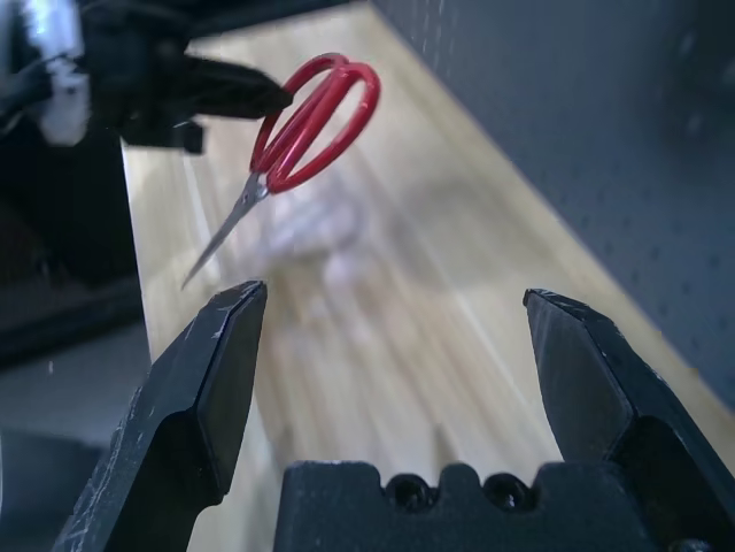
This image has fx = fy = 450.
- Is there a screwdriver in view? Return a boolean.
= false
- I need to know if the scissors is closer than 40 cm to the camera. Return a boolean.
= true
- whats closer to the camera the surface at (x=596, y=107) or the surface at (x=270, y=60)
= surface at (x=596, y=107)
